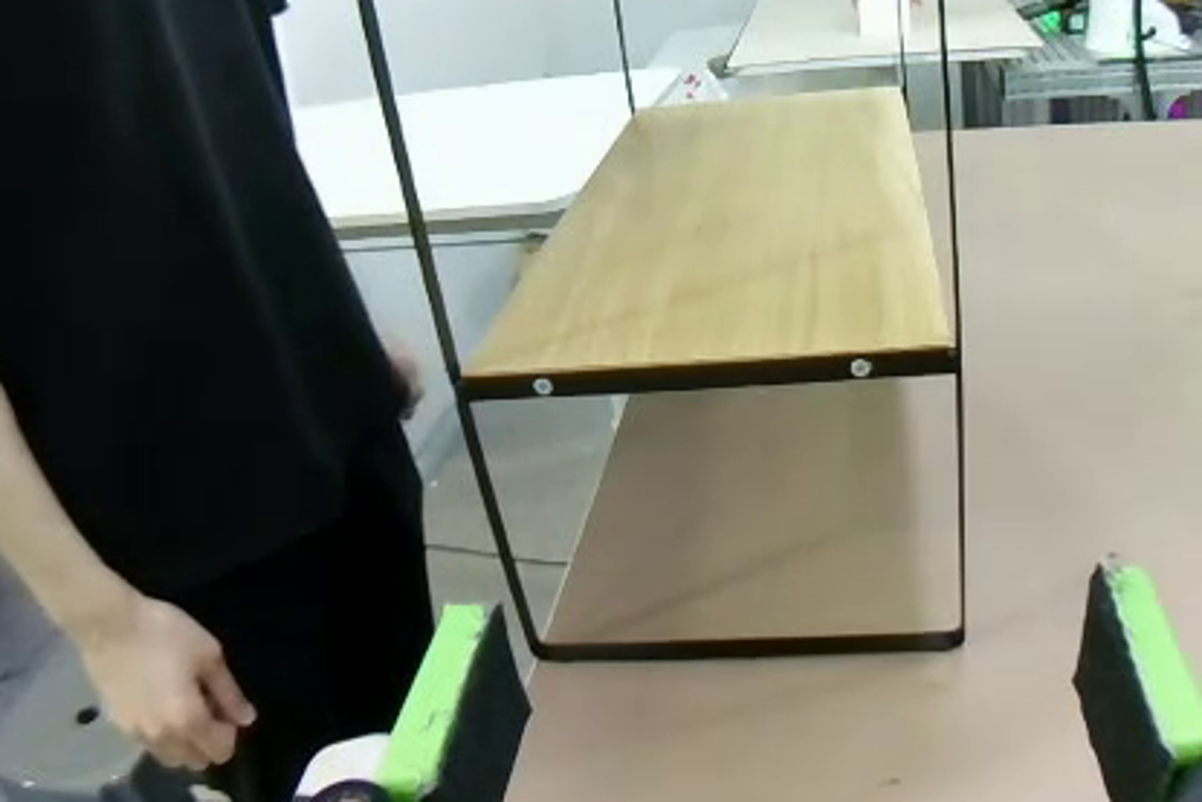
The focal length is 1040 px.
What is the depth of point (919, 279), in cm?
44.4
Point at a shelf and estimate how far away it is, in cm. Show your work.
Pixel: (731, 207)
Edge pixels: (536, 254), (928, 221)
Size in the image = sqrt((928 - 536)**2 + (254 - 221)**2) = 393 px
Real size ~ 19.6 cm
Depth = focal length * real size / size in the image = 1040 * 19.6 / 393 = 51.9 cm
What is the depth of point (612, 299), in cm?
46.6
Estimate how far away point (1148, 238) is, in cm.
84.2
